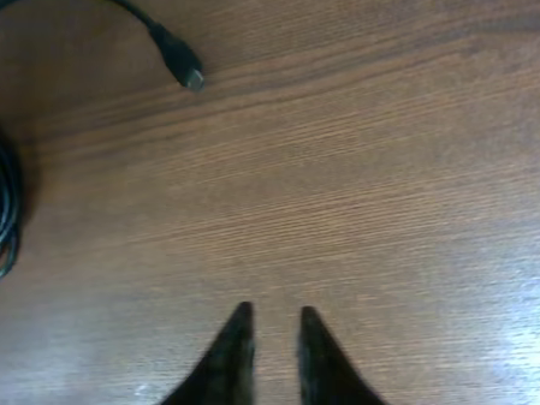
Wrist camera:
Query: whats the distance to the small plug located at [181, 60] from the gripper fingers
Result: 208 millimeters.
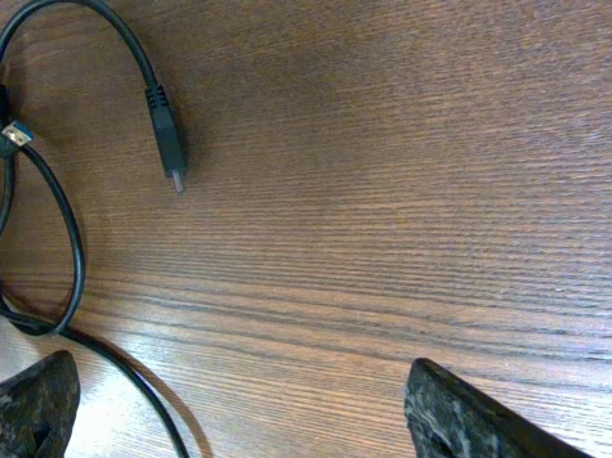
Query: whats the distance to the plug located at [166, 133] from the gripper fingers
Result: 136 millimeters.
